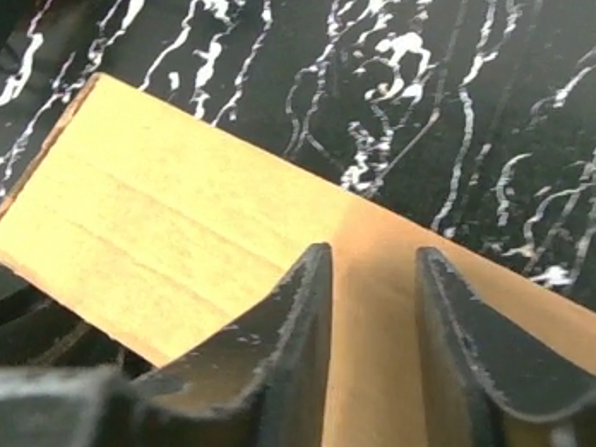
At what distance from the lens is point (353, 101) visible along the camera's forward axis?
0.370 metres

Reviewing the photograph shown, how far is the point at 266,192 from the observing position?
174mm

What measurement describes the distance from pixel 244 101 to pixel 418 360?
26.3 cm

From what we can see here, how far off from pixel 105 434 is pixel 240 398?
0.033 metres

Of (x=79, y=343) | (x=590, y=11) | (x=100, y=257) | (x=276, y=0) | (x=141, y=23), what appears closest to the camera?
(x=100, y=257)

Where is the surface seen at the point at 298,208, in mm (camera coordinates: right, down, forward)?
(1, -4, 170)

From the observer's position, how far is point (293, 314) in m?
0.105

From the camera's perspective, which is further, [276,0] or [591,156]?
[276,0]

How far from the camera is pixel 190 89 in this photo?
1.327ft

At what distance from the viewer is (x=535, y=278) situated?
317 mm

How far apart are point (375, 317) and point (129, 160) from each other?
0.081 meters

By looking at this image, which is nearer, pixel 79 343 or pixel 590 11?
pixel 79 343

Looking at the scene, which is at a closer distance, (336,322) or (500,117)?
(336,322)

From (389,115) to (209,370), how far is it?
0.293 metres

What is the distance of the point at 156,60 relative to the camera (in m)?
0.418

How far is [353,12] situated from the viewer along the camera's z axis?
0.383 m

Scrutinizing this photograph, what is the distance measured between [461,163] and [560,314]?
0.668ft

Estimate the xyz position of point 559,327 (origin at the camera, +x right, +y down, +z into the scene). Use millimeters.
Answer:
(58, 23, 146)

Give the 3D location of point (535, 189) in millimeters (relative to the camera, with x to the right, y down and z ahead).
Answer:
(119, -17, 327)

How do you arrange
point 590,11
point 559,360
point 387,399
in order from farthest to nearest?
point 590,11 > point 387,399 > point 559,360

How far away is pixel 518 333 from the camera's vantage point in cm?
9.3

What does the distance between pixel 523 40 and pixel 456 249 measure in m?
0.232

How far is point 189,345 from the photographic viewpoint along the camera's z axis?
0.165m
